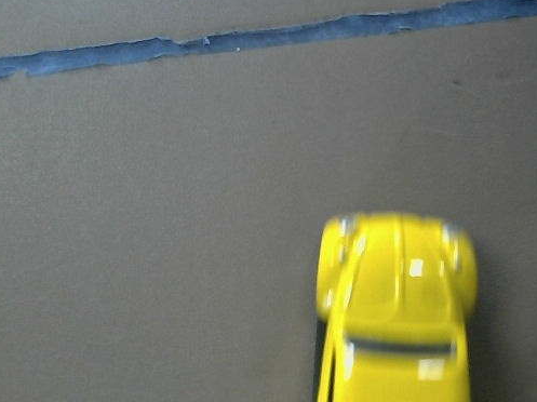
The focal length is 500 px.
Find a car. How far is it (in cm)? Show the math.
Position in the image: (395, 282)
Edge pixels: (316, 306), (472, 309)
Apparent span = √((472 - 316)² + (309 - 306)²) = 156 px
True span ≈ 4.6 cm
Depth = focal length · true span / apparent span = 500 · 4.6 / 156 = 14.7 cm
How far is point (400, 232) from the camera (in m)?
0.147
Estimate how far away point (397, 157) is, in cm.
18.0
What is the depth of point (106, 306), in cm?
16.9
